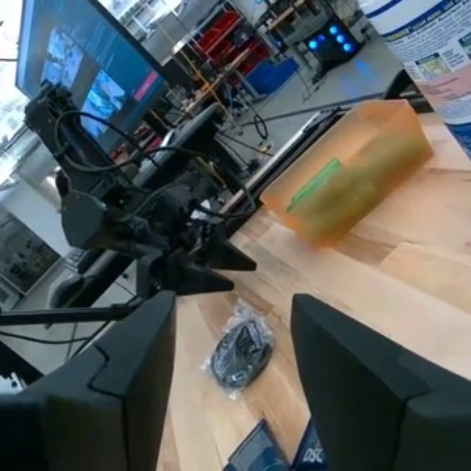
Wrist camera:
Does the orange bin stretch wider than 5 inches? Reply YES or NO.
YES
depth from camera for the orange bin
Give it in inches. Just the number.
18.2
